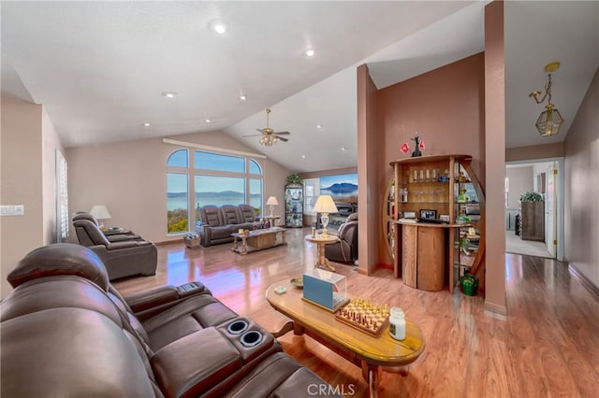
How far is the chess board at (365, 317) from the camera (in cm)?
160.3
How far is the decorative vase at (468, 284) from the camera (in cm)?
300.4
